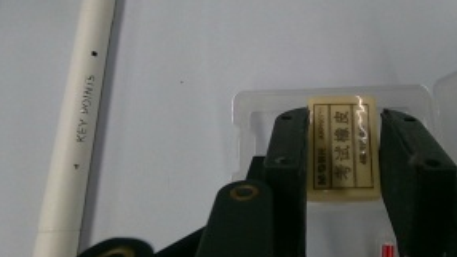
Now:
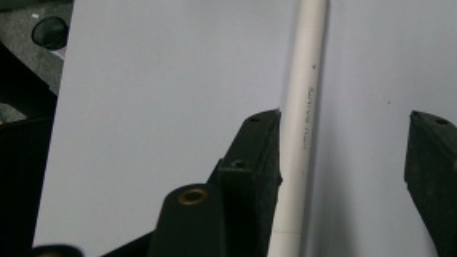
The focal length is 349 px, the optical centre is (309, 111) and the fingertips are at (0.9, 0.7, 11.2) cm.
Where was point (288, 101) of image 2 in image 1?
[65, 93]
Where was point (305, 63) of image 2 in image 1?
[83, 50]
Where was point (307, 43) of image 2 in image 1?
[87, 29]
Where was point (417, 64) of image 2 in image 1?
[214, 39]
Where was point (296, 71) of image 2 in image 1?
[74, 59]
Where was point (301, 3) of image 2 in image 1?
out of view
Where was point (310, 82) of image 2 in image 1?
[88, 70]
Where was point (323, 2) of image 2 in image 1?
out of view
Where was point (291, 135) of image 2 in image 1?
[64, 129]
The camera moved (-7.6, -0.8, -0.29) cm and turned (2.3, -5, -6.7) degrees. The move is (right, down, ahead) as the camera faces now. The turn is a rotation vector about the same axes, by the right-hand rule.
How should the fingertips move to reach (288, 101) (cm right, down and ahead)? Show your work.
Match in image 1: (65, 93)
Lens distortion: small
Corrected for the turn = (65, 93) rotated by (-2.3, 5, 6.7) degrees = (111, 83)
Disparity in x = 111 - 288 = -177 px
Pixels from centre = 111 - 309 = -198 px
Depth = (focal length * move right - pixels from centre * move ahead) / disparity = (349 * (-7.6) - (-198) * (-0.29)) / (-177) = (-2652.4 - 57.42) / (-177) = -2709.82 / (-177) = 15.3 cm
Right of the camera = (x - centre x) * depth / focal length = (288 - 309) * 15.3 / 349 = -0.9 cm
Down from the camera = (y - centre y) * depth / focal length = (101 - 111) * 15.3 / 349 = -0.4 cm
Offset = (right, down, depth) - fingertips = (-0.9, -0.4, 15.3) - (0.9, 0.7, 11.2) = (-1.8, -1.1, 4.1) cm
Between the fingers? no
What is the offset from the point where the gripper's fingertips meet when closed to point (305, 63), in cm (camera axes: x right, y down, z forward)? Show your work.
Match in image 1: (83, 50)
Lens distortion: small
Corrected for the turn = (83, 50) rotated by (-2.3, 5, 6.7) degrees = (133, 44)
Disparity in x = 133 - 305 = -172 px
Pixels from centre = 133 - 309 = -176 px
Depth = (focal length * move right - pixels from centre * move ahead) / disparity = (349 * (-7.6) - (-176) * (-0.29)) / (-172) = (-2652.4 - 51.04) / (-172) = -2703.44 / (-172) = 15.7 cm
Right of the camera = (x - centre x) * depth / focal length = (305 - 309) * 15.7 / 349 = -0.2 cm
Down from the camera = (y - centre y) * depth / focal length = (63 - 111) * 15.7 / 349 = -2.2 cm
Offset = (right, down, depth) - fingertips = (-0.2, -2.2, 15.7) - (0.9, 0.7, 11.2) = (-1.1, -2.9, 4.5) cm
Between the fingers? no
